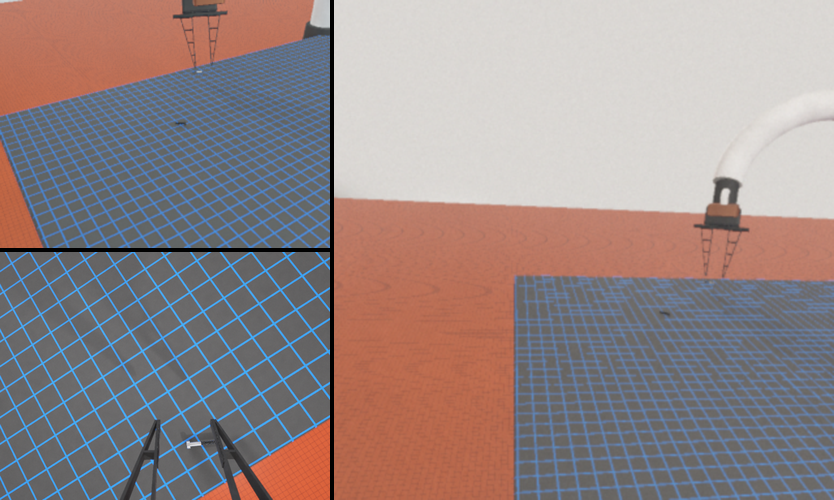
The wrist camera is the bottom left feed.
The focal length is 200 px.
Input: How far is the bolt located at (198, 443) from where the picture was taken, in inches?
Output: About 5.8 in.
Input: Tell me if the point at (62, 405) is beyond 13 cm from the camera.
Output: Yes.
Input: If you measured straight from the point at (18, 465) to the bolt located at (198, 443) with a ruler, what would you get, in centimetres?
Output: About 14.3 cm.
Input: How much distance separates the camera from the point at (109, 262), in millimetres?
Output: About 171 mm.
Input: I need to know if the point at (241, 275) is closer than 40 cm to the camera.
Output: Yes.
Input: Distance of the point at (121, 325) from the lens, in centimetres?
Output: About 16.5 cm.
